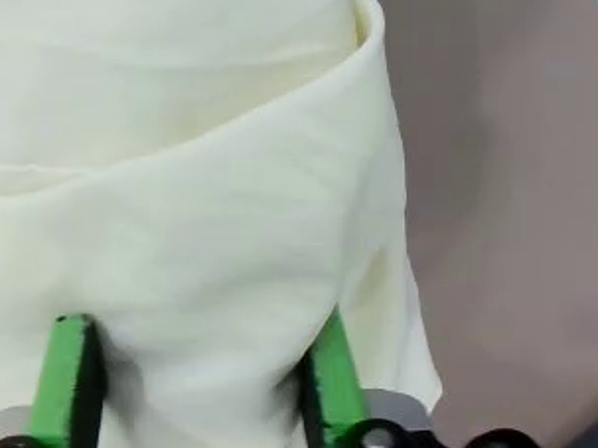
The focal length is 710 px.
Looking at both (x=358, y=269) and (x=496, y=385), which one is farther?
(x=496, y=385)

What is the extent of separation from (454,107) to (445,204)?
28 mm

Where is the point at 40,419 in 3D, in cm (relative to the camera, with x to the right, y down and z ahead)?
(-3.9, 3.1, 10.3)

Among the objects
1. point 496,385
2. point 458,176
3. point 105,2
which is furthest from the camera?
point 496,385

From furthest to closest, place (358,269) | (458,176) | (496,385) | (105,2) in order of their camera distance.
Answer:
(496,385)
(458,176)
(358,269)
(105,2)

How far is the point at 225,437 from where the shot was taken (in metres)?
0.137

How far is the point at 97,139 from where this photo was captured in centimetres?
12.2

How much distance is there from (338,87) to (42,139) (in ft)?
0.174

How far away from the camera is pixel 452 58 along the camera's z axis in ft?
0.587

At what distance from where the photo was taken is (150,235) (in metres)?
0.121

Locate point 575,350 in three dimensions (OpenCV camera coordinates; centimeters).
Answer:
(9.4, 4.3, 23.0)

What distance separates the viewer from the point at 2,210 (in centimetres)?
12.3

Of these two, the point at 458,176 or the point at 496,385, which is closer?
the point at 458,176

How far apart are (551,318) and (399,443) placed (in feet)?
0.454

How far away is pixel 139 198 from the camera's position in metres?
0.118

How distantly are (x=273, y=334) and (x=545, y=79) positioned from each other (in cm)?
10.9

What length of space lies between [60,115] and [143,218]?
0.023 m

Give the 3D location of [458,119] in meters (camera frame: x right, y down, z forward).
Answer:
(0.043, -0.027, 0.187)

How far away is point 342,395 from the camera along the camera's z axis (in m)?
0.113

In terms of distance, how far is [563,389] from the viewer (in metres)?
0.237

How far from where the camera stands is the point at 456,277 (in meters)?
0.208

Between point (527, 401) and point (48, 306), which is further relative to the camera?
point (527, 401)

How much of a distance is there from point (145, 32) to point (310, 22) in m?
0.027
